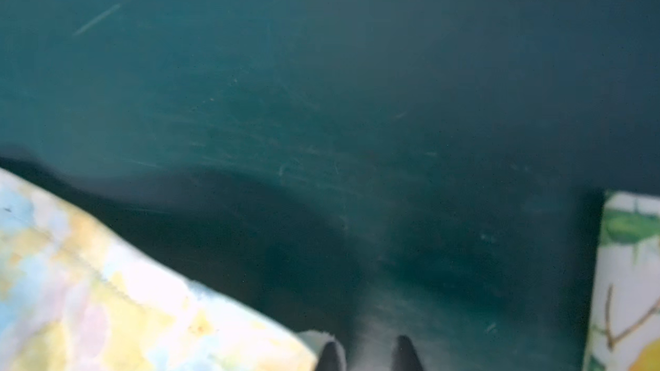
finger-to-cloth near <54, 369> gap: 11cm.
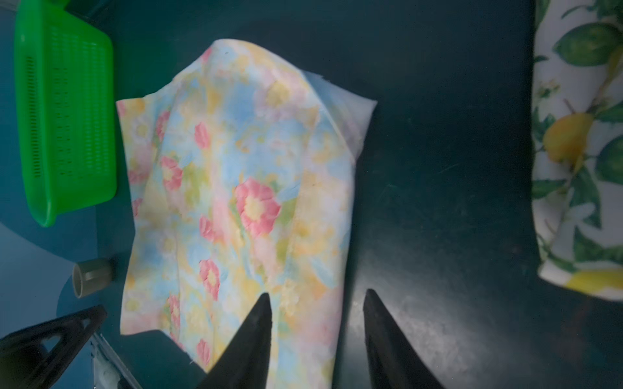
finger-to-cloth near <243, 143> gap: 15cm.
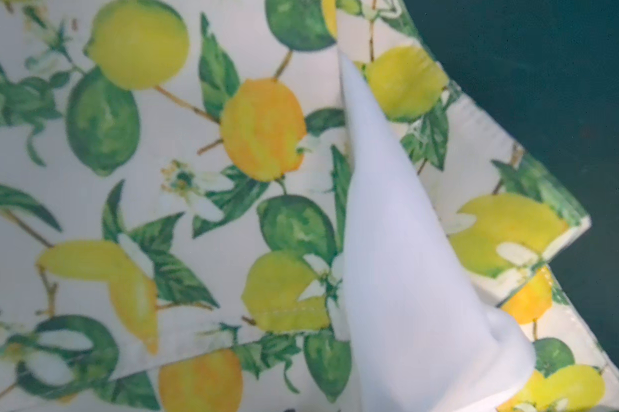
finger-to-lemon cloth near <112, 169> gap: 9cm.
